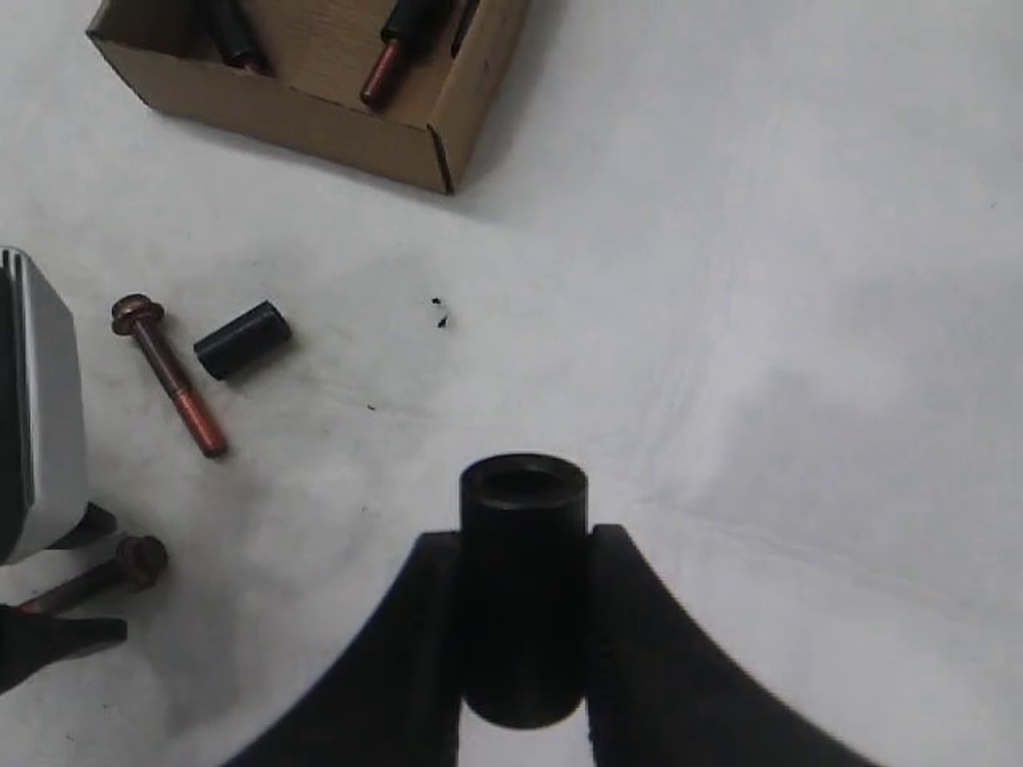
Question: Can you estimate how wide the loose sleeve at [245, 339] actually is? In cm, please.
Answer: 1.9 cm

Question: How far is the loose sleeve at [245, 339] to the loose bolt at [167, 374]?
a. 1.5 cm b. 0.7 cm c. 3.3 cm d. 0.3 cm
Answer: c

Question: how long is the loose sleeve at [245, 339] actually, not in the image
a. 1.9 cm b. 1.0 cm c. 3.7 cm
Answer: c

Question: If I'm looking through this camera, how far away is the loose sleeve at [245, 339]?
a. 14.3 cm b. 31.2 cm
Answer: b

Question: How do the loose bolt and the black sleeve at [525, 638] compare, which is closer to the camera?
a. the black sleeve b. the loose bolt
Answer: a

